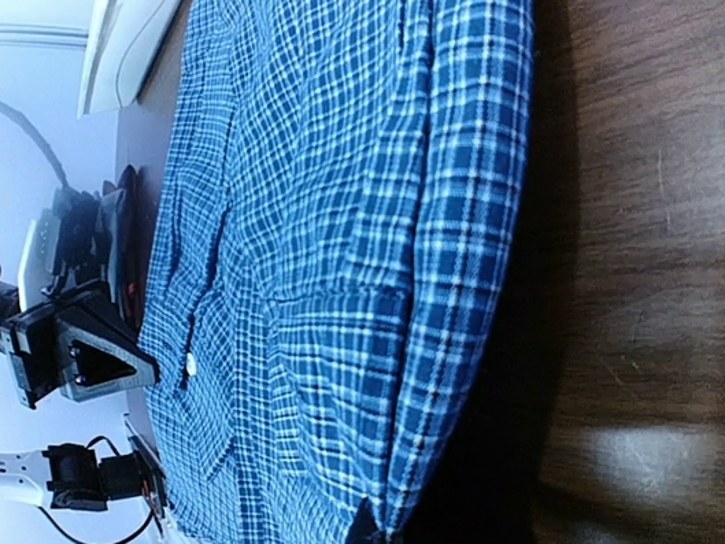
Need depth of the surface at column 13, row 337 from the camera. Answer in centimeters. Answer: About 24.1 centimeters.
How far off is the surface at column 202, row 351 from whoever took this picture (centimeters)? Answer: About 23.2 centimeters.
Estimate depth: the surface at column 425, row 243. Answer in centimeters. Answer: About 9.2 centimeters.
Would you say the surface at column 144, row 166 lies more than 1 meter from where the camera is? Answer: No.
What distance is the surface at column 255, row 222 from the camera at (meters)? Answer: About 0.185 meters.
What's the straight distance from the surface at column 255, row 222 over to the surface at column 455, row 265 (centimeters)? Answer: About 11.7 centimeters.
